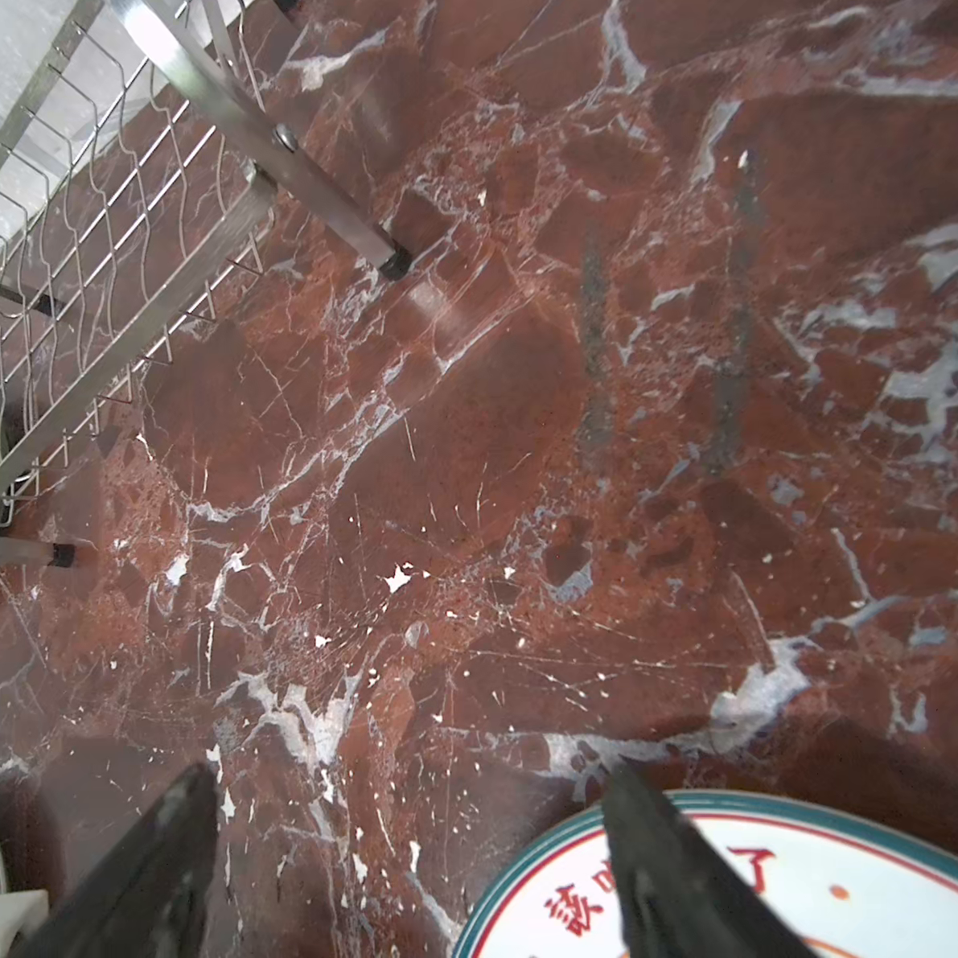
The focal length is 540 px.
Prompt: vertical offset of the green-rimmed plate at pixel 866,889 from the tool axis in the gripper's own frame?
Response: 54 millimetres down.

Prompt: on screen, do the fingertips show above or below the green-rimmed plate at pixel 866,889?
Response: Above.

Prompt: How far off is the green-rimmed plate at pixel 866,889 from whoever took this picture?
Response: 131 millimetres.

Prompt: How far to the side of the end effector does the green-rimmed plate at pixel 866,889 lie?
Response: 113 millimetres right.

